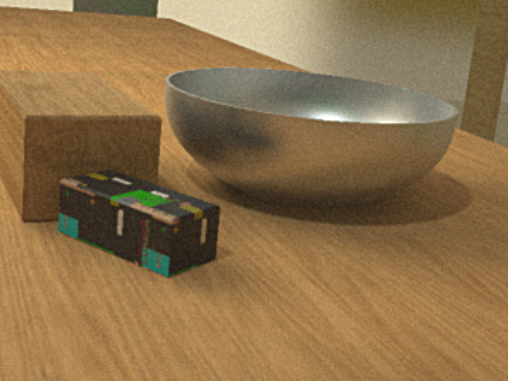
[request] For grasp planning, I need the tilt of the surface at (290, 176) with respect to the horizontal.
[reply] 54°
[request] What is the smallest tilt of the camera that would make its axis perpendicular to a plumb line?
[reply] 17°
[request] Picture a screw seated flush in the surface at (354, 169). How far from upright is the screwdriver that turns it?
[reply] 66°
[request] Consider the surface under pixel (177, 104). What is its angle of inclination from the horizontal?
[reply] 86°
